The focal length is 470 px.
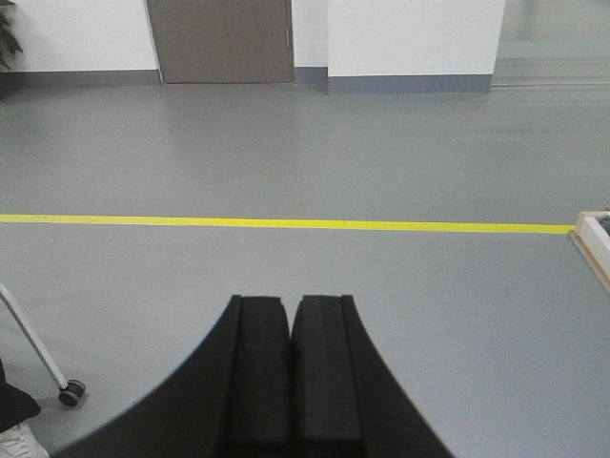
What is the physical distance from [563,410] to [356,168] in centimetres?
124.5

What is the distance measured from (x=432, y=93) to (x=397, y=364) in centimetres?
202.9

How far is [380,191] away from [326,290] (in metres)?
0.635

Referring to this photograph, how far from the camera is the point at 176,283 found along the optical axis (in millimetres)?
1485

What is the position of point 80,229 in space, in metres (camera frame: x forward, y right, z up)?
(1.777, -0.796, -0.081)

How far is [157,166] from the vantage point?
2195 mm

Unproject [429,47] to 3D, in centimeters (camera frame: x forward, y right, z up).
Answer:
(270.8, 78.1, 92.0)

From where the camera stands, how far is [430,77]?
279.4 centimetres

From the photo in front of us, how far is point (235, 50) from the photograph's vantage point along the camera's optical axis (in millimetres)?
3093

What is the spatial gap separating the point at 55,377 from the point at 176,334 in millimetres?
312

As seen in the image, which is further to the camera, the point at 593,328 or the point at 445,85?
the point at 445,85

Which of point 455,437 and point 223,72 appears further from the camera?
point 223,72

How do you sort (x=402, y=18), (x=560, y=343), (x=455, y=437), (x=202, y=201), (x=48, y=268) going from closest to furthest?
(x=455, y=437) < (x=560, y=343) < (x=48, y=268) < (x=202, y=201) < (x=402, y=18)

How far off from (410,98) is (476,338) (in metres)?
1.829

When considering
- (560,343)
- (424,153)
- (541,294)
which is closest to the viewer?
(560,343)

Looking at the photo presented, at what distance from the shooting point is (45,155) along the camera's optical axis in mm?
2371

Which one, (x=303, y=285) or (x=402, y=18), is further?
(x=402, y=18)

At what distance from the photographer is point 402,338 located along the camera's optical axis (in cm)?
125.0

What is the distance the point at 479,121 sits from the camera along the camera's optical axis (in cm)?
243.0

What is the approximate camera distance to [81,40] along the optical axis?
3169mm

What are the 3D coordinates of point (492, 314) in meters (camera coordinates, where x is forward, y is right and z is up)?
(1.308, 0.551, -0.294)

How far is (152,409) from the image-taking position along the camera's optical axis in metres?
0.087

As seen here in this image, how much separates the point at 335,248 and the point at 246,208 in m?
0.435
